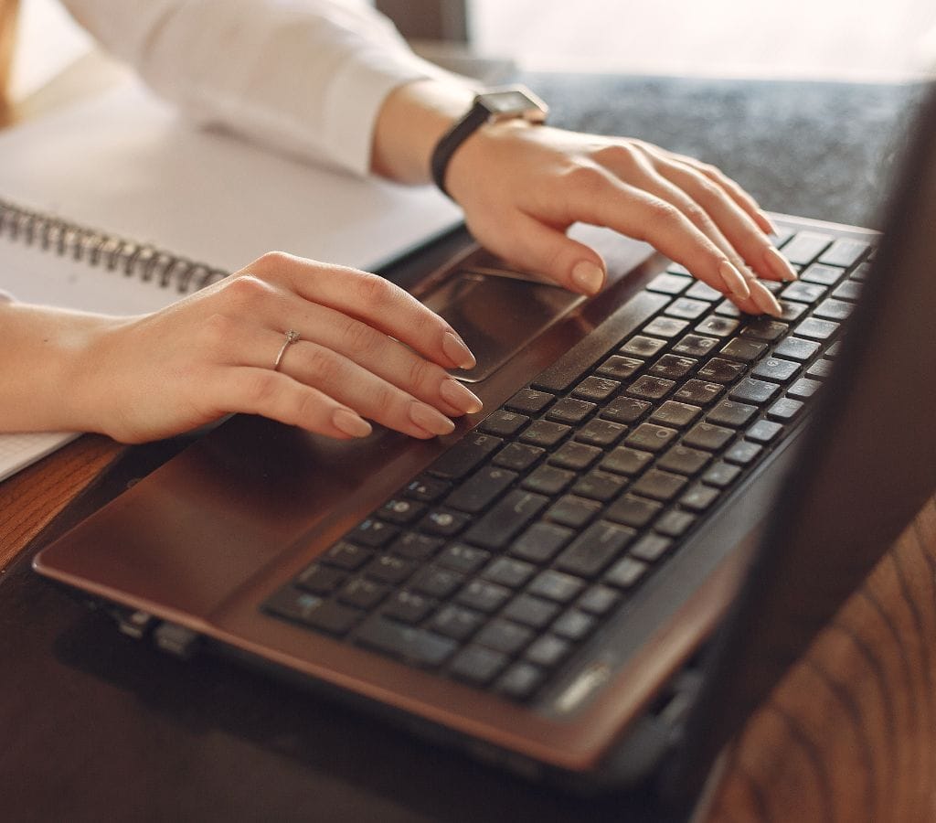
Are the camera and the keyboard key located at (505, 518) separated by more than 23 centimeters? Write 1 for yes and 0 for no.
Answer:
1
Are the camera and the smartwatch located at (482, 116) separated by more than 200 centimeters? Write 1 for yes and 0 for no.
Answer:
0
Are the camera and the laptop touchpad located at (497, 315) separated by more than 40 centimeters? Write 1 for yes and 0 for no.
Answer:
1
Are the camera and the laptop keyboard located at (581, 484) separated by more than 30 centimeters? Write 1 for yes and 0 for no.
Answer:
1
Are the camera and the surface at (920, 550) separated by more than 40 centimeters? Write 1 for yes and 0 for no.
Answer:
1
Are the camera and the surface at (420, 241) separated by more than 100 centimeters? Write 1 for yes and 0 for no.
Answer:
0
